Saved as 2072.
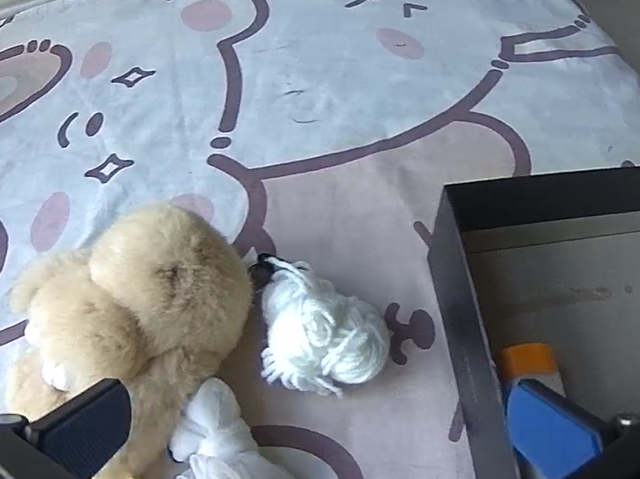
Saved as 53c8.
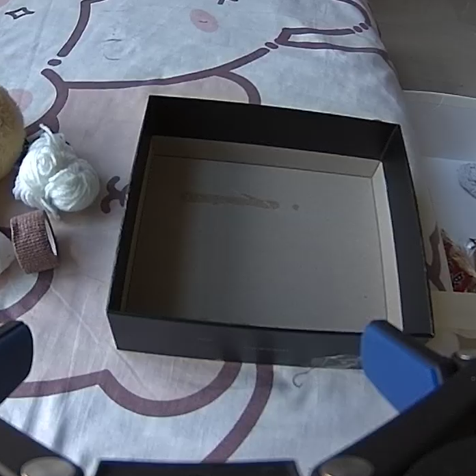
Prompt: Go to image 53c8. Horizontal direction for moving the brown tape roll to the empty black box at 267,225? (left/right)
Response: Right.

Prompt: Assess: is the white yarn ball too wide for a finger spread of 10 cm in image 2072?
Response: No.

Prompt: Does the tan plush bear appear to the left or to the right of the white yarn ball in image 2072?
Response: Left.

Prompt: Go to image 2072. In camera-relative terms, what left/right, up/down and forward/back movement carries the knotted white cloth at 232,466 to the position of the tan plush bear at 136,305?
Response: 4.4 cm to the left, then 7.3 cm up, then 0.6 cm forward.

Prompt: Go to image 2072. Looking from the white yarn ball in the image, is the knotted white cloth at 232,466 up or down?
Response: Down.

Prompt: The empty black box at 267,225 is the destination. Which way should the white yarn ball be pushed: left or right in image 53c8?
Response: Right.

